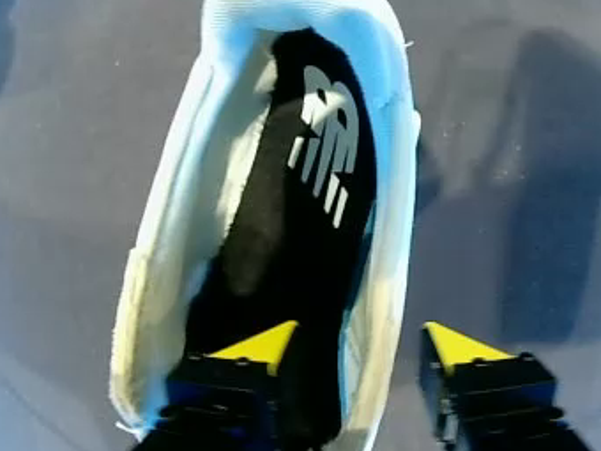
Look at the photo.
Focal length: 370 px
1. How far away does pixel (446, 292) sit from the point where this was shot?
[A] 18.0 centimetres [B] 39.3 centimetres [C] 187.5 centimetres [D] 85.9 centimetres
[A]
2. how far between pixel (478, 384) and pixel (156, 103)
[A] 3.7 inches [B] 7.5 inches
[B]
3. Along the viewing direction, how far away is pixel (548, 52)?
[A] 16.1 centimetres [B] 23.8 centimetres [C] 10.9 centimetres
[A]
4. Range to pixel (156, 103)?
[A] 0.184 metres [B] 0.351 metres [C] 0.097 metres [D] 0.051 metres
[A]
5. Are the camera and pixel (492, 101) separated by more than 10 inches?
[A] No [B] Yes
[A]
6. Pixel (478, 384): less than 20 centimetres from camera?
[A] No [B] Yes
[B]
